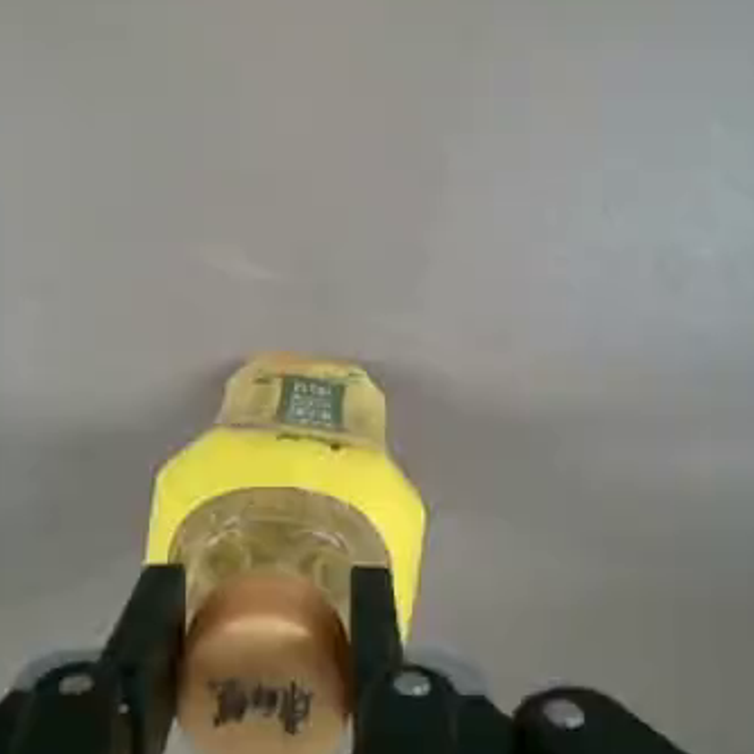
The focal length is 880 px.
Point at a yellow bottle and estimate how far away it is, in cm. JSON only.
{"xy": [290, 494], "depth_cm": 18.1}
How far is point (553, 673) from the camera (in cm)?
37.5
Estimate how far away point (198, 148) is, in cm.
37.4
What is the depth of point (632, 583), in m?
0.375
